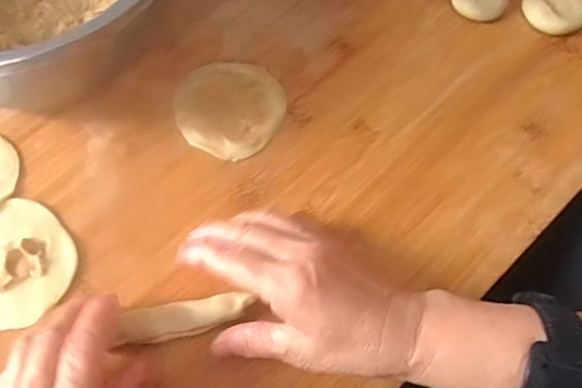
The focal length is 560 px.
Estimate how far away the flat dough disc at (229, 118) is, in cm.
41.1
